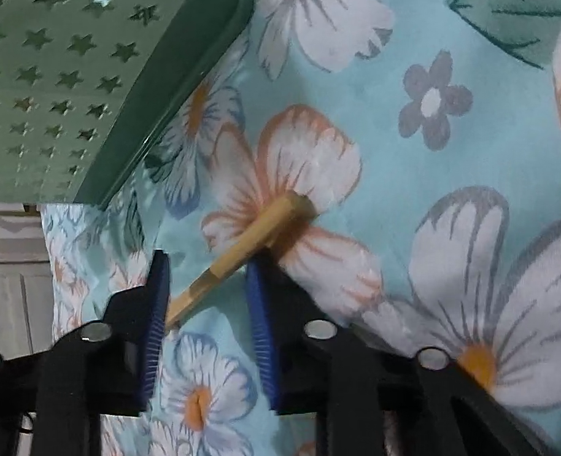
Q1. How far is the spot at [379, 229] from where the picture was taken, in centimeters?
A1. 8.2 cm

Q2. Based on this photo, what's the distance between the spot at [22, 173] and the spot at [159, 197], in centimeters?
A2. 8.5 cm

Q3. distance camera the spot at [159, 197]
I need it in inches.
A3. 6.1 in

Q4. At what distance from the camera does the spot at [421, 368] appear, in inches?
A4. 2.7 in

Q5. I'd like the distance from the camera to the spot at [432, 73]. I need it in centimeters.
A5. 6.6 cm

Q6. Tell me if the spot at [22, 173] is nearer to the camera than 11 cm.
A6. no

